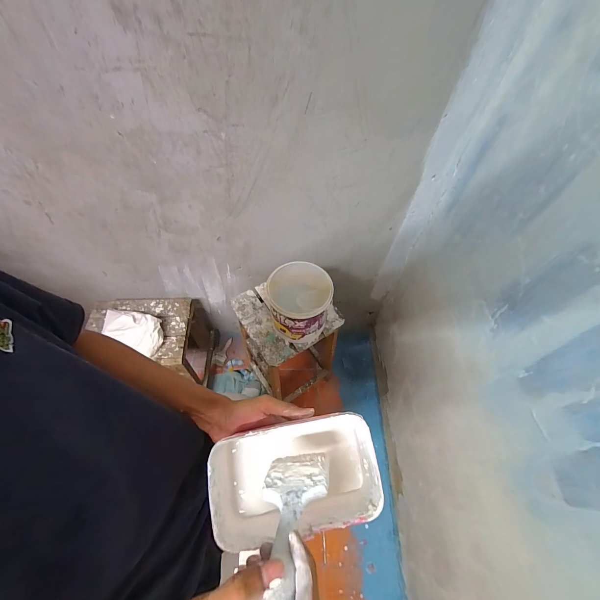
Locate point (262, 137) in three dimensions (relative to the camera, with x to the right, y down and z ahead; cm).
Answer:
(-9.6, -41.7, 72.3)

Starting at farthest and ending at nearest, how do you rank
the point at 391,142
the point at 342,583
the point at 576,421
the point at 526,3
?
the point at 342,583 → the point at 391,142 → the point at 526,3 → the point at 576,421

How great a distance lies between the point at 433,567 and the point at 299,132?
4.334 feet

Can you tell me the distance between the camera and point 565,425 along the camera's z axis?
1.533 feet

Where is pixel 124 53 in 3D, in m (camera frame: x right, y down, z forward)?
(-0.371, -0.522, 0.597)

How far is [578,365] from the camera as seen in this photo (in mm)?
447

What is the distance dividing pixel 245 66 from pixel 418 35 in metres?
0.355

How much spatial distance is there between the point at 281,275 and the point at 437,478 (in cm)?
77.7

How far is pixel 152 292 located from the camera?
4.178 ft

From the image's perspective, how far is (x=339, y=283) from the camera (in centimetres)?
125.0

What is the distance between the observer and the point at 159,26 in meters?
0.564

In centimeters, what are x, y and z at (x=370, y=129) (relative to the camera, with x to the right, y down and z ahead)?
(17.4, -42.2, 69.6)

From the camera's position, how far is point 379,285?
123.8 centimetres

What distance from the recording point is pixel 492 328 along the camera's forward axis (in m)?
0.636

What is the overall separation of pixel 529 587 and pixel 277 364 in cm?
69.1

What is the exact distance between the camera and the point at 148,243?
3.353 feet

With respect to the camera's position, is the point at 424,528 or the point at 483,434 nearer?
the point at 483,434

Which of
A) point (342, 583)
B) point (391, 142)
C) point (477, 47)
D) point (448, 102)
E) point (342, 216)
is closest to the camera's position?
point (477, 47)

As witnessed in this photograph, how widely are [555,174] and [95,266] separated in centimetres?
140.3

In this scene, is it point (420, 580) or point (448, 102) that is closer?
point (448, 102)

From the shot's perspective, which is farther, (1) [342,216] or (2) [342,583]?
(2) [342,583]

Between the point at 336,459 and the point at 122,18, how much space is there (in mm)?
887

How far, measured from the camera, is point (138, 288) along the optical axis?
4.091ft
